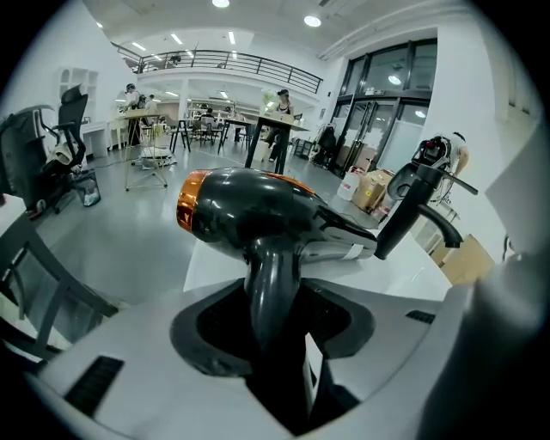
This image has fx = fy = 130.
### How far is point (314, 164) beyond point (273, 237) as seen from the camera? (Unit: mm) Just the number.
4148

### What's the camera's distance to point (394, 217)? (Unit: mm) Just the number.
169

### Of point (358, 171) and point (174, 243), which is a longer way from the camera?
point (358, 171)

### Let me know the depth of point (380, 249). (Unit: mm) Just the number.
191

